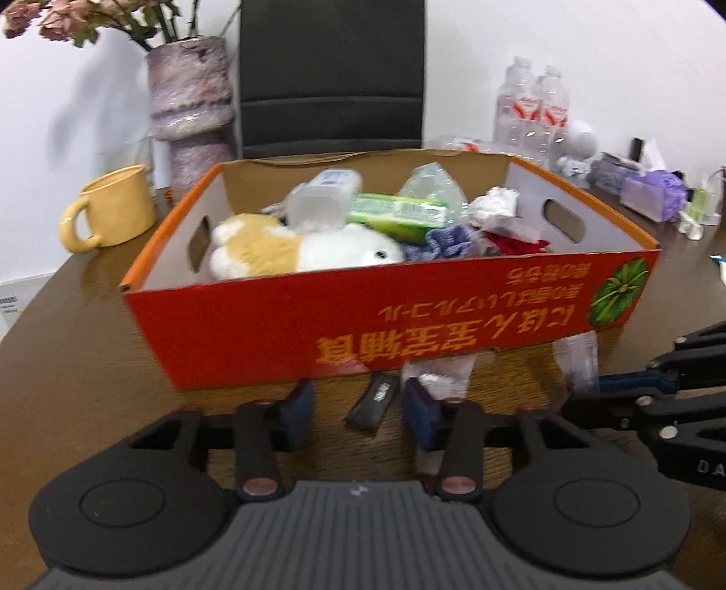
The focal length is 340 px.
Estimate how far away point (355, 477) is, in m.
0.134
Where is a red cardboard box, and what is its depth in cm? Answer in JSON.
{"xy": [359, 320], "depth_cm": 15.4}
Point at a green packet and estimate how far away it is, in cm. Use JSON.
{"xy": [402, 218], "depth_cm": 21.6}
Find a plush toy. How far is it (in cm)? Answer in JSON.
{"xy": [253, 244], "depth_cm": 18.1}
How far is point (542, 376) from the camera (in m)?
0.177
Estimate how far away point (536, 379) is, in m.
0.176
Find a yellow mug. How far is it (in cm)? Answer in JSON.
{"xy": [117, 201], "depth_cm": 30.5}
